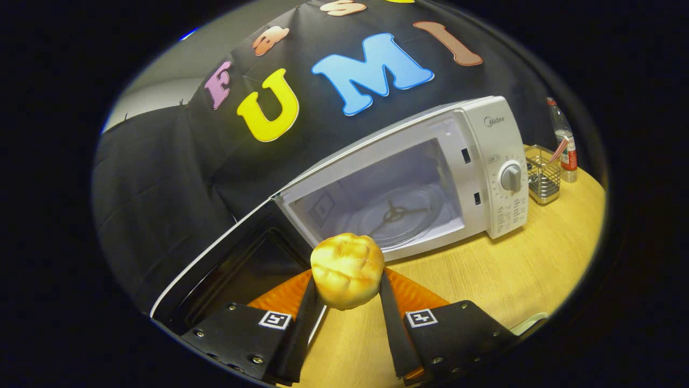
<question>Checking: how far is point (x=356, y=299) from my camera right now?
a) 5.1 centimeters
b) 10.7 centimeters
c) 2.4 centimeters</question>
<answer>b</answer>
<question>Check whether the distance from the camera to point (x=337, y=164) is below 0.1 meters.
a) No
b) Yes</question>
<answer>a</answer>
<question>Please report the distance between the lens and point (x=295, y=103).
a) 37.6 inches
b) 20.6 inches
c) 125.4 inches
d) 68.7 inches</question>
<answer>b</answer>
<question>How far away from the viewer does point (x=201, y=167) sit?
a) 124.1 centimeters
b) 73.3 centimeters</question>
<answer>b</answer>
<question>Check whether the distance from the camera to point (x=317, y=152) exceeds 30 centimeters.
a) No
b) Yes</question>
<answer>b</answer>
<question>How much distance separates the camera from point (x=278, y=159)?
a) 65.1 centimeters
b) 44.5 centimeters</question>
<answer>a</answer>
